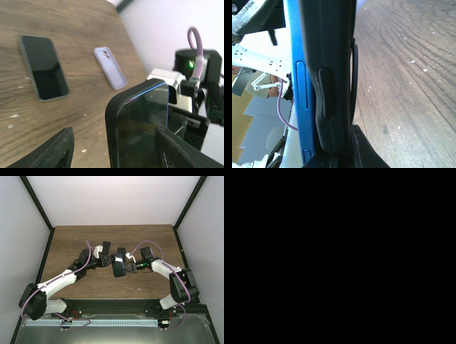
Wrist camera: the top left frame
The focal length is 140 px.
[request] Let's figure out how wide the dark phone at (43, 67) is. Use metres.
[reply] 0.072m
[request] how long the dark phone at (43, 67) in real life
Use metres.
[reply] 0.147m
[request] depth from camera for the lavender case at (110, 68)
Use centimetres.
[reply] 46.7cm
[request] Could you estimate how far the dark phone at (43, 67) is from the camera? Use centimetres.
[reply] 28.9cm
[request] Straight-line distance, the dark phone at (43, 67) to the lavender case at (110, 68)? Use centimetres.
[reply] 22.6cm
